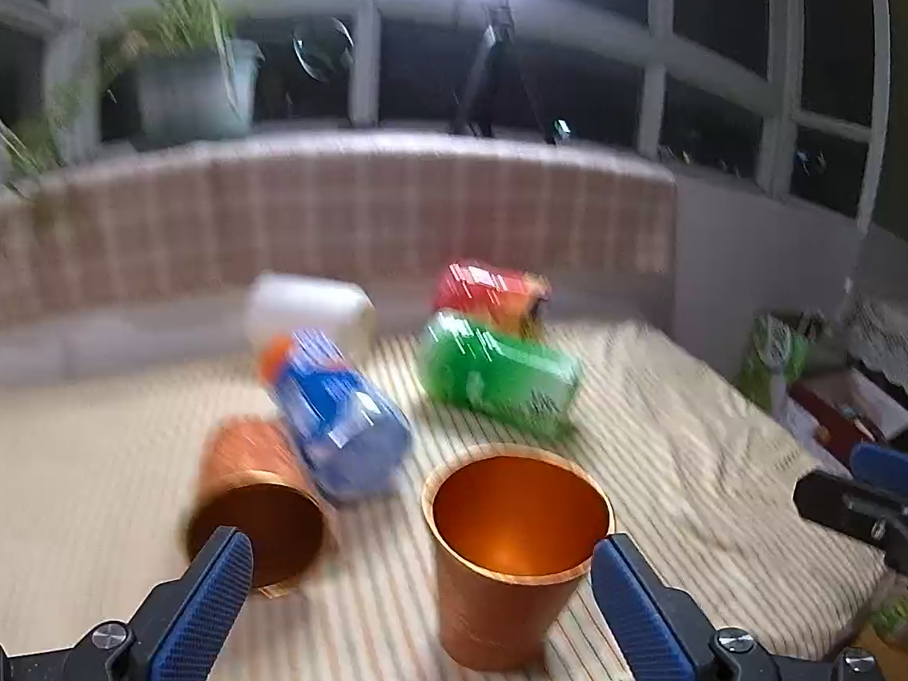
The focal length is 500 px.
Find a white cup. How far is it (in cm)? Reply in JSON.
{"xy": [307, 312], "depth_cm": 39.8}
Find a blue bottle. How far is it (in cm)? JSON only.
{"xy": [335, 420], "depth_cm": 26.8}
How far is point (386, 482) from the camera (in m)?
0.30
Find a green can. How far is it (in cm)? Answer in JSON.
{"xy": [496, 372], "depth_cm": 35.2}
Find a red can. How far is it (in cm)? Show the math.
Position in the image: (492, 292)
Endpoints: (439, 280), (540, 310)
Span in the image = √((540 − 439)² + (310 − 280)²) = 105 px
Physical span ≈ 9.4 cm
Depth = focal length × physical span ÷ span in the image = 500 × 9.4 ÷ 105 = 44.8 cm
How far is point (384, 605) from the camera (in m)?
0.23
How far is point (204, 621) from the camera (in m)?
0.08
